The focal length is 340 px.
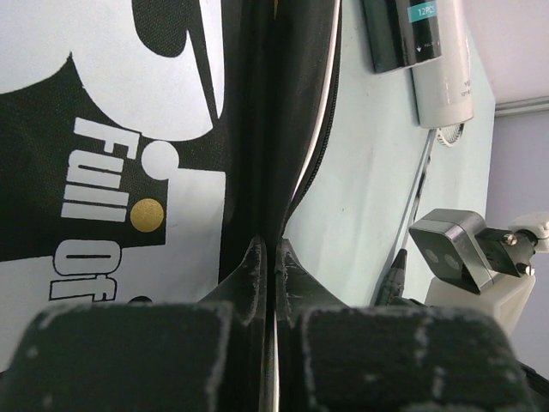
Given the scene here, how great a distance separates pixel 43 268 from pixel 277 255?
0.357 feet

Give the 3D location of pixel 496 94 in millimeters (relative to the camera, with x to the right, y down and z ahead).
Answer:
(548, -271, 822)

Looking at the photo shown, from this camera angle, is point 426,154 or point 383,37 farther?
point 426,154

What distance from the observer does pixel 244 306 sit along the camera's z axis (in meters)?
0.08

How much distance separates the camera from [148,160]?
0.595ft

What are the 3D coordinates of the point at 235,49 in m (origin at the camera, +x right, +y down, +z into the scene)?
(-0.024, -0.093, 0.202)

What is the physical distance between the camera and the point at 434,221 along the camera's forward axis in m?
0.20

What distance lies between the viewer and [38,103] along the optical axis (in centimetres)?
14.3

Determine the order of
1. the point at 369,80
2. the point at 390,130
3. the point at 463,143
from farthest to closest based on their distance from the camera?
the point at 463,143 > the point at 390,130 > the point at 369,80

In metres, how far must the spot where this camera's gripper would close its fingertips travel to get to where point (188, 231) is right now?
0.07

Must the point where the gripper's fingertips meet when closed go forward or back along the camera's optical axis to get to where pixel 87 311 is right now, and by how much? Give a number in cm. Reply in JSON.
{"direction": "back", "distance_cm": 11.4}

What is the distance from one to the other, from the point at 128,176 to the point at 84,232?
0.114 ft

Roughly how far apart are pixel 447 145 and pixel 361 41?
0.28m

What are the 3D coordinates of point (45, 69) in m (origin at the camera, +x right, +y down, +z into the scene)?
(-0.098, -0.057, 0.143)

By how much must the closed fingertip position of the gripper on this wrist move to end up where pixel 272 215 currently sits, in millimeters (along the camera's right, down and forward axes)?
(1, -13, 1)

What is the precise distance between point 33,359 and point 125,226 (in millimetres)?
155

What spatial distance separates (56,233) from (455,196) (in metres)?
0.62

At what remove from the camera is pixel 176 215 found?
196 mm

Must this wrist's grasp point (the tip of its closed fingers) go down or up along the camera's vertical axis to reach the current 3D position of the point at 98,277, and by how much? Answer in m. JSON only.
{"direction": "down", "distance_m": 0.019}

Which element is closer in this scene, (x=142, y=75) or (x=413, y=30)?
(x=142, y=75)

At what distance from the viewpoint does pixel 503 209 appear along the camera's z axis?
802 millimetres

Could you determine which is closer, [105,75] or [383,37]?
[105,75]

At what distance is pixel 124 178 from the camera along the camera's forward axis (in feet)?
0.57

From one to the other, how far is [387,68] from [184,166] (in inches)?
10.34

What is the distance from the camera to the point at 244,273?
4.12 inches

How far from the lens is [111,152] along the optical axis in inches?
6.65

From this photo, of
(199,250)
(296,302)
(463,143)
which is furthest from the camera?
(463,143)
